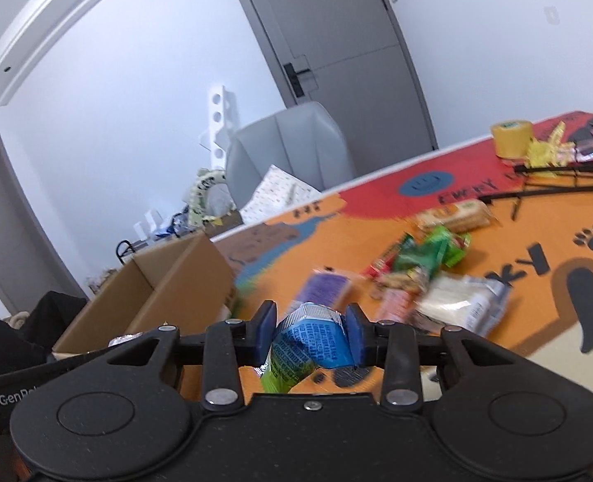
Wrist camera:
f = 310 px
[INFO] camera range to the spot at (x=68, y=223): 222.9 centimeters.
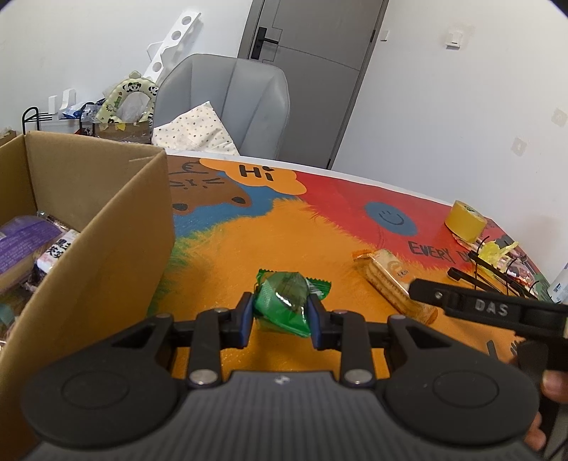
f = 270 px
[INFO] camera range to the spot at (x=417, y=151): 108.9 centimeters.
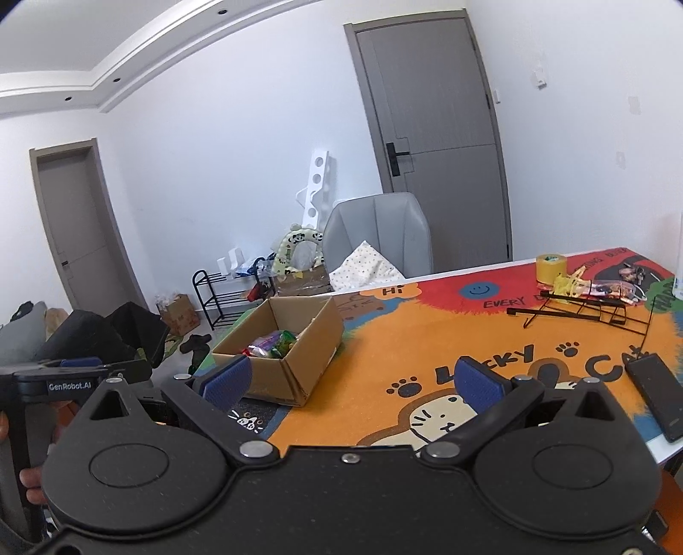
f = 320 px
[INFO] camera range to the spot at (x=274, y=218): 232.2 centimeters.
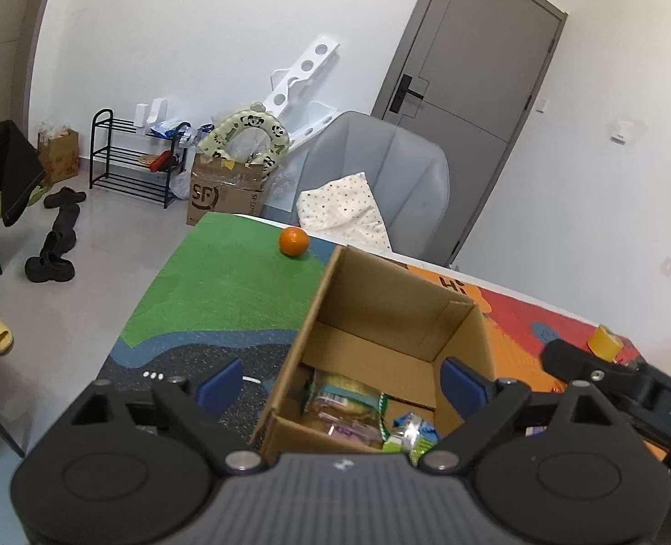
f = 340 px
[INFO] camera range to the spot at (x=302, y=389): 28.1 centimeters.
